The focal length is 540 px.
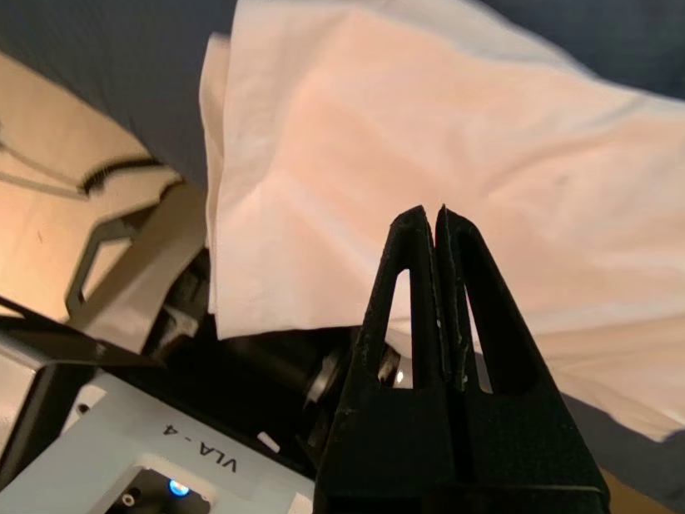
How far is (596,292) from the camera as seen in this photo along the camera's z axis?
0.968ft

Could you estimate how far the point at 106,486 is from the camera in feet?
1.156

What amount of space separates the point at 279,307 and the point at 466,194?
135 mm

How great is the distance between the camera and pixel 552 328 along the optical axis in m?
0.302

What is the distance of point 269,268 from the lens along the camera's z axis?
34.0cm

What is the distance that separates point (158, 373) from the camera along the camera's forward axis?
481mm

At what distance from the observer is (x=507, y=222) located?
12.01 inches

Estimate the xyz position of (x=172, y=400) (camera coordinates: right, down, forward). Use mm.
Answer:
(-136, 115, 445)

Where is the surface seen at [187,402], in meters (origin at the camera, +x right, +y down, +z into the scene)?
(-0.124, 0.117, 0.447)

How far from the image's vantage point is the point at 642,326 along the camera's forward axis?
30.0cm

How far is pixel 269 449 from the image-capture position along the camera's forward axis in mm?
434
